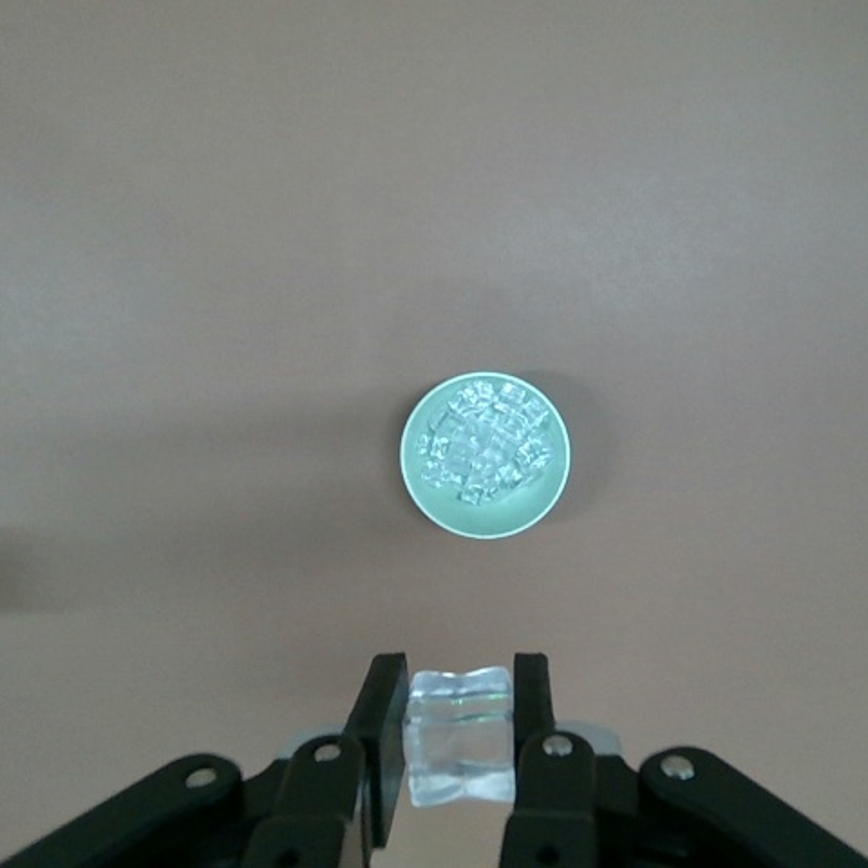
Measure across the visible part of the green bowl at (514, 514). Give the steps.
True span ≈ 13.4 cm
Opposite edges: (400, 455), (568, 455)
Span in the image = 568 - 400 = 168 px
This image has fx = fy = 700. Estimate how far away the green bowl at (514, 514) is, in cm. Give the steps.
Depth = focal length · true span / span in the image = 700 · 13.4 / 168 = 55.8 cm
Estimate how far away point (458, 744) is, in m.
0.139
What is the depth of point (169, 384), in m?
0.597
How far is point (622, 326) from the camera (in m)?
0.586
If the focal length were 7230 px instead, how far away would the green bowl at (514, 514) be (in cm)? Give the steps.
Depth = focal length · true span / span in the image = 7230 · 13.4 / 168 = 576.7 cm
